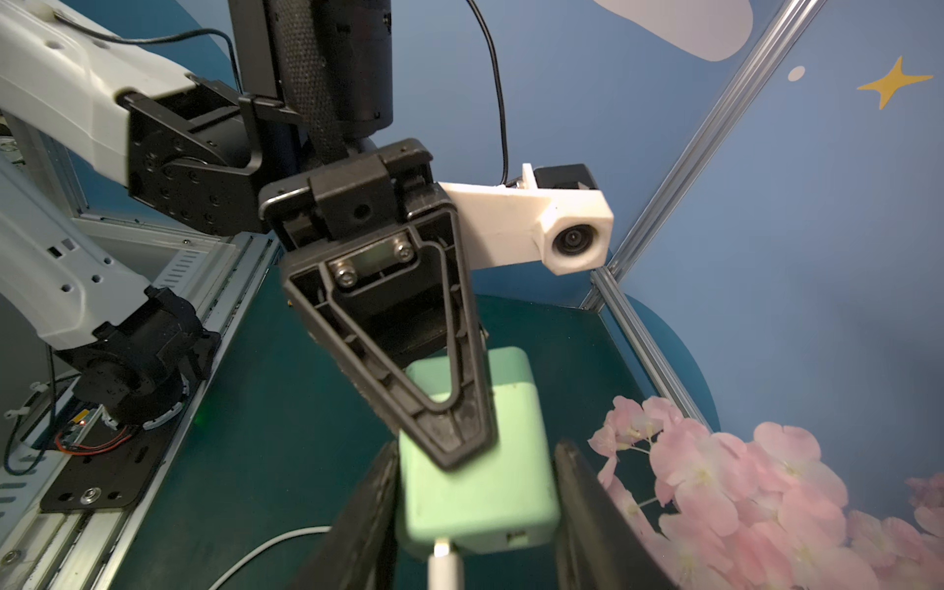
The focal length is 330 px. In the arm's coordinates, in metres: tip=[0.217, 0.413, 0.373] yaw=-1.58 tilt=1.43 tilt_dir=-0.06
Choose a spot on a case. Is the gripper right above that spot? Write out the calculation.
Case: at (475, 490)
Spot straight below the gripper: (490, 467)
Offset right in the picture ≈ -0.006 m
Offset up in the picture ≈ -0.009 m
Picture right, in the arm's axes = (cos(yaw), sin(yaw)) = (cos(-1.58), sin(-1.58)) = (-0.009, -1.000)
Picture up, in the arm's axes = (-sin(yaw), cos(yaw)) = (1.000, -0.009)
Move = offset right × picture right + offset up × picture up = -0.006 × (-0.009, -1.000) + (-0.009) × (1.000, -0.009) = (-0.009, 0.006) m
New position = tip + move = (0.217, 0.413) + (-0.009, 0.006) = (0.208, 0.419) m
Length of the move = √((-0.009)² + 0.006²) = 0.011 m
Lined up (within 0.02 m)? 0.011 < 0.02, so yes
